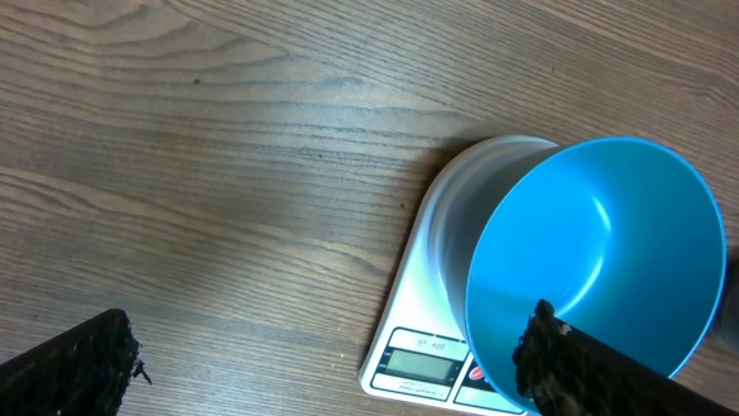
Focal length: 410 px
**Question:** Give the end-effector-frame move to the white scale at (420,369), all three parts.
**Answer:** right: 65 mm; down: 189 mm; forward: 149 mm

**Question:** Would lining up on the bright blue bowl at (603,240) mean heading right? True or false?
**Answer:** true

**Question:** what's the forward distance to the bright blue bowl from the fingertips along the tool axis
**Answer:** approx. 176 mm

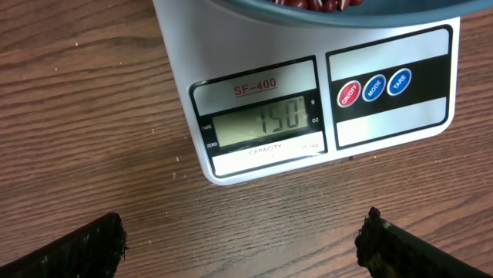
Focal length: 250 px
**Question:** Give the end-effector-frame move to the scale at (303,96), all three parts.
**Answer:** right: 32 mm; up: 33 mm; forward: 63 mm

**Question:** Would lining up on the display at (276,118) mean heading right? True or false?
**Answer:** true

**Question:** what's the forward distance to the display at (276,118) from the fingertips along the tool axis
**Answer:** approx. 60 mm

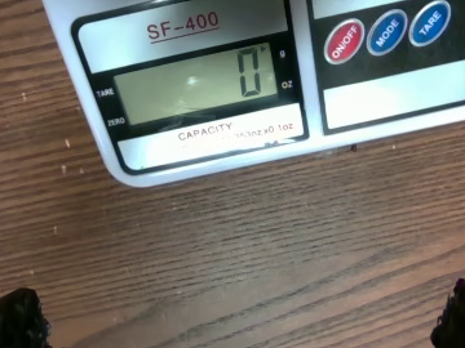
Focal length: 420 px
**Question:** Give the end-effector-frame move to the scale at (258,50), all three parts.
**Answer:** right: 3 mm; up: 46 mm; forward: 69 mm

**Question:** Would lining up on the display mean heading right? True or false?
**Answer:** false

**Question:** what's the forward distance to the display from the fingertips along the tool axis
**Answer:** approx. 67 mm

